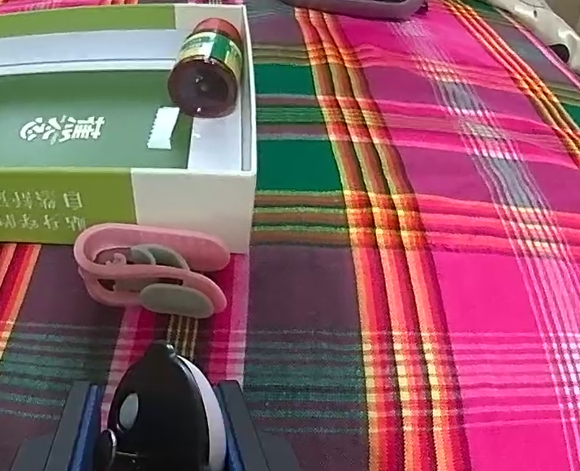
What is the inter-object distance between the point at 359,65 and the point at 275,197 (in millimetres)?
132

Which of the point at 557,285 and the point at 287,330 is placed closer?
the point at 287,330

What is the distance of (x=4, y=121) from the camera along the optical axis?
21.1 centimetres

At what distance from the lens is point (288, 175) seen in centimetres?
20.5

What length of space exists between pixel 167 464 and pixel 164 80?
201mm

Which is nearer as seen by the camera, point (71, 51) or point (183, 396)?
point (183, 396)

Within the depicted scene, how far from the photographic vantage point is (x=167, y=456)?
95 millimetres

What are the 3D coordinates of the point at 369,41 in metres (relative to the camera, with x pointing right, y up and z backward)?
(0.057, 0.125, -0.309)

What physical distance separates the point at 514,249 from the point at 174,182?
0.135 meters

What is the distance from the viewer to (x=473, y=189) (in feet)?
0.697

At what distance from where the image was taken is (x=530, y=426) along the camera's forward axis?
0.449 ft

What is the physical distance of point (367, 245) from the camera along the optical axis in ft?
0.596

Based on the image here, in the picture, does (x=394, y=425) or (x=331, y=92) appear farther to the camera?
(x=331, y=92)

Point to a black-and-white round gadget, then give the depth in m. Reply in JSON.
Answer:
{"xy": [163, 449], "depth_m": 0.096}

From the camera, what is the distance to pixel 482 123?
25.4 cm

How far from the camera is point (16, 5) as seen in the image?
347mm

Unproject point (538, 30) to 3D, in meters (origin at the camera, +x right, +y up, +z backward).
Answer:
(0.258, 0.198, -0.423)

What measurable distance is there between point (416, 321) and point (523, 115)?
175mm
